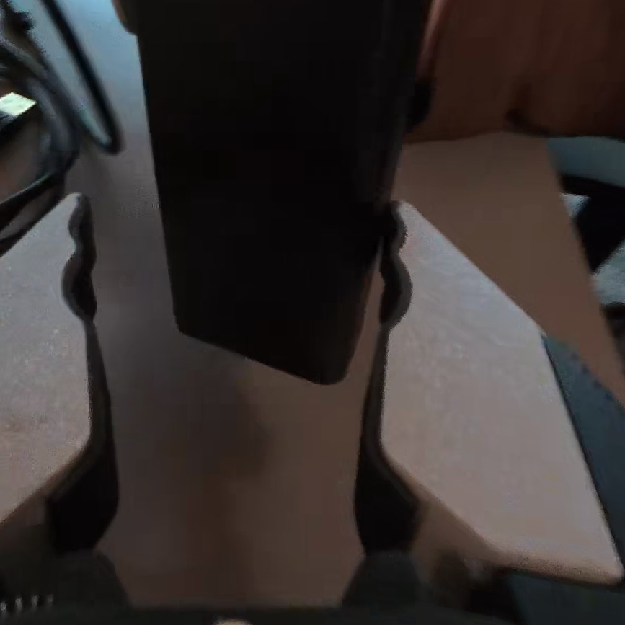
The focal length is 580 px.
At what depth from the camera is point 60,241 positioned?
105 millimetres

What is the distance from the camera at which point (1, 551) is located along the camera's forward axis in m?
0.062

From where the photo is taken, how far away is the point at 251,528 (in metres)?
0.172

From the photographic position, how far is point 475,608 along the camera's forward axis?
7.2 cm

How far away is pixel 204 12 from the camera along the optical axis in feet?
0.299

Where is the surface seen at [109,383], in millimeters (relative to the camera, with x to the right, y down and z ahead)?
(-65, 22, 180)

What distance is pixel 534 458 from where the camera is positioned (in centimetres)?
7.8

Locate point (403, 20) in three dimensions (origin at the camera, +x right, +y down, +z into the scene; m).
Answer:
(0.014, -0.047, 0.090)

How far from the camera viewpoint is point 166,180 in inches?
4.71

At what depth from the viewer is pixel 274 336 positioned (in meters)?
0.145

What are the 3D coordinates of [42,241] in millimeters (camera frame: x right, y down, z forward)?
(-52, -14, 104)

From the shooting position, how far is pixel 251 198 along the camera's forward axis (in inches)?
4.61
